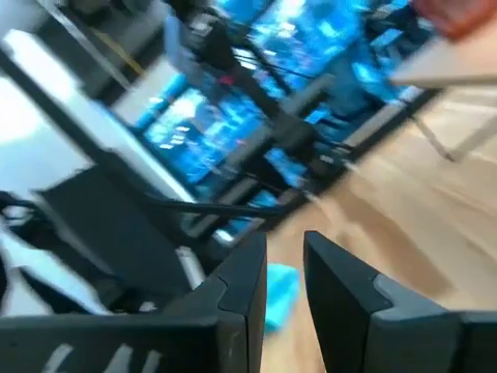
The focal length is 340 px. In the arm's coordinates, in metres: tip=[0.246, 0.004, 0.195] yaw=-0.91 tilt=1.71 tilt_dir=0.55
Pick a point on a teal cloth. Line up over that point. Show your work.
Teal cloth: at (282, 274)
Spot straight below the gripper: below the picture
Gap right in the picture ≈ -0.103 m
Gap up in the picture ≈ 0.390 m
Picture right, in the arm's axes = (cos(yaw), sin(yaw)) = (cos(-0.91), sin(-0.91)) = (0.614, -0.790)
Picture up, in the arm's axes = (-sin(yaw), cos(yaw)) = (0.790, 0.614)
Move = gap right × picture right + gap up × picture up = -0.103 × (0.614, -0.790) + 0.390 × (0.790, 0.614) = (0.245, 0.321) m
New position = tip + move = (0.246, 0.004) + (0.245, 0.321) = (0.491, 0.325) m
Distance to move = √(0.245² + 0.321²) = 0.404 m
Lined up already (within 0.02 m)? 0.404 ≥ 0.02, so no
